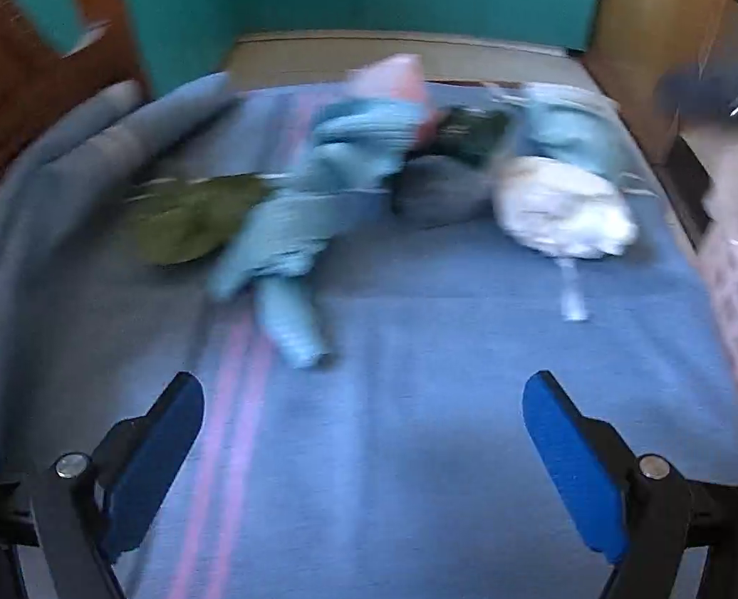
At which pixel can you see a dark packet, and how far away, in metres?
(469,132), 0.205 metres

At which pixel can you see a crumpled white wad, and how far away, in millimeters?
(565, 218), 207 millimeters

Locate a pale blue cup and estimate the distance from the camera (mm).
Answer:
(568,125), 235 mm

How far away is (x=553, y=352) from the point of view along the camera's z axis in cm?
19.3

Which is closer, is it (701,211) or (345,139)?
(345,139)

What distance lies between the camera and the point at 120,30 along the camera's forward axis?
0.27 metres

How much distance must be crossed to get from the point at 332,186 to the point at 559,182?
11.7cm

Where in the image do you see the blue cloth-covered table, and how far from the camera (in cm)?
(415,407), 18.3 cm

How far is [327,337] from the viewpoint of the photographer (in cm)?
20.4

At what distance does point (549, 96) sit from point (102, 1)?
35.1 centimetres

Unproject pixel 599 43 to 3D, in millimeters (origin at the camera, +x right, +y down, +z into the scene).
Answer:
(832, -888, 1199)

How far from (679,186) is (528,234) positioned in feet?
3.47

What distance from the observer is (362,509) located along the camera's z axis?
15.8 cm

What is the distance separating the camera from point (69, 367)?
0.628ft

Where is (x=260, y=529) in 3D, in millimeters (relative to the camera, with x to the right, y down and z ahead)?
(-42, 92, 153)

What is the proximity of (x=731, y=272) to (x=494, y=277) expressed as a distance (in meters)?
0.14

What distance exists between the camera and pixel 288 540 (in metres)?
0.15

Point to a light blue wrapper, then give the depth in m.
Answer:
(301, 221), 0.209 m

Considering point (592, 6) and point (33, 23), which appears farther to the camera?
point (592, 6)

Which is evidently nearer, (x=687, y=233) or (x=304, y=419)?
(x=304, y=419)

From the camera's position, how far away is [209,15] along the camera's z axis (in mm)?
1049

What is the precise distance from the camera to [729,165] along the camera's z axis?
0.21 meters
